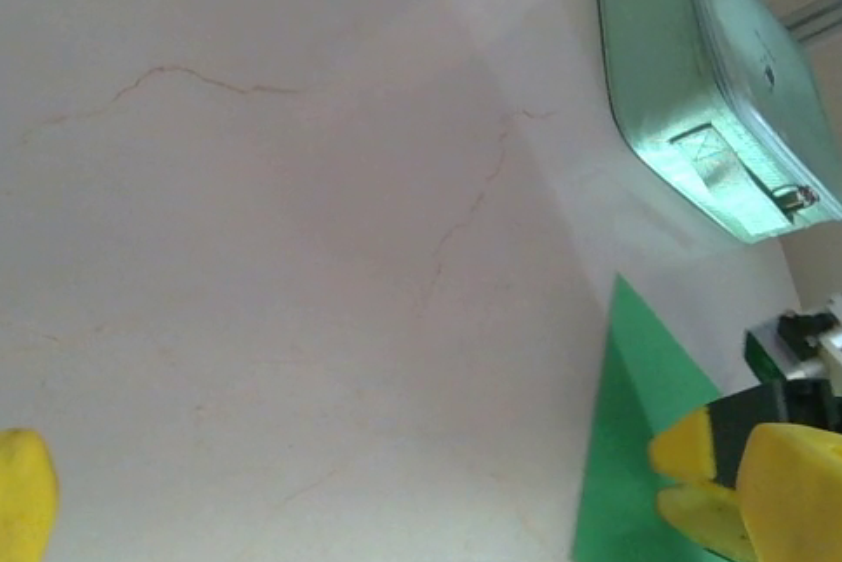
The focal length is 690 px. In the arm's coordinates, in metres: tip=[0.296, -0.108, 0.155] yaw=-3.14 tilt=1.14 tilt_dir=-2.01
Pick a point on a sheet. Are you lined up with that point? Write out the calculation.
Sheet: at (635, 486)
Where the gripper would land if lowered vertically: (41, 529)
Offset right in the image ≈ 0.314 m
Offset up in the image ≈ 0.037 m
Image right, in the arm's axes = (cos(yaw), sin(yaw)) = (cos(-3.14), sin(-3.14)) = (-1.000, -0.002)
Image up, in the arm's axes = (-sin(yaw), cos(yaw)) = (0.002, -1.000)
Move = offset right × image right + offset up × image up = 0.314 × (-1.000, -0.002) + 0.037 × (0.002, -1.000) = (-0.314, -0.038) m
Goal = tip + move = (0.296, -0.108) + (-0.314, -0.038) = (-0.018, -0.146) m
Distance to move = √((-0.314)² + (-0.038)²) = 0.316 m
Lined up (within 0.02 m)? 0.316 ≥ 0.02, so no
